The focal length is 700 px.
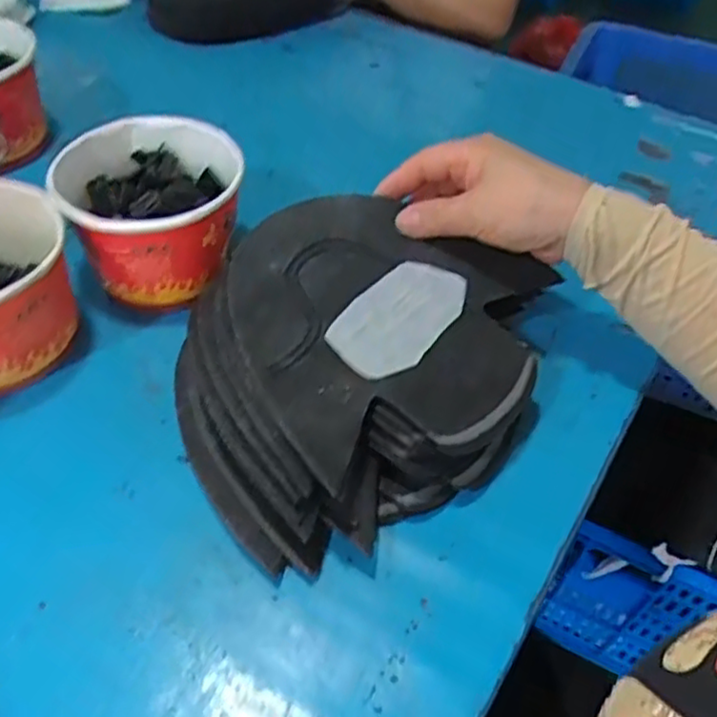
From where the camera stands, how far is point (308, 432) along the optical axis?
0.348 metres

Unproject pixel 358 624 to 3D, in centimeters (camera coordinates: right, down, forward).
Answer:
(0.0, 13.3, 34.8)

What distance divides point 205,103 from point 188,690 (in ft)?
1.703

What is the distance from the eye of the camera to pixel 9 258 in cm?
46.0

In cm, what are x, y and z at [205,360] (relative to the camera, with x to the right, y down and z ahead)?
(-8.7, 0.1, 39.6)

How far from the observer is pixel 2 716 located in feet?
1.025

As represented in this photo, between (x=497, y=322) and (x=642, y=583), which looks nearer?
(x=497, y=322)

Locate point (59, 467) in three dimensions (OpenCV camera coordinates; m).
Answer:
(-0.171, 0.062, 0.398)

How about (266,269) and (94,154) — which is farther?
(94,154)

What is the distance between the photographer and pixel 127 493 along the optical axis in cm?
38.9

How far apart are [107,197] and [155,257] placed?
8.0 centimetres

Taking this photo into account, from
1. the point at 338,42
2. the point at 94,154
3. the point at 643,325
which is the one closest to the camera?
the point at 643,325

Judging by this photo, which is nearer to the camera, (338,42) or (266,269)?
(266,269)

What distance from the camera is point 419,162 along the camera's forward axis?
0.428 metres

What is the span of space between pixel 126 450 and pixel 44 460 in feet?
0.149

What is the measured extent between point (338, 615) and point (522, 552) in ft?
0.350

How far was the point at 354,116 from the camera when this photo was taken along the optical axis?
64.9cm

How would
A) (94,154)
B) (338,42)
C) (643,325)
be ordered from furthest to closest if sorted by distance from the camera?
(338,42), (94,154), (643,325)

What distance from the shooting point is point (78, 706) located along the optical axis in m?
0.318

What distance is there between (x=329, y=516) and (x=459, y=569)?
77mm

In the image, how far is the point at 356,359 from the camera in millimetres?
385

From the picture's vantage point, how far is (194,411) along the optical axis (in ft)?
1.351

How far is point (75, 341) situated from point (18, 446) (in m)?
0.083
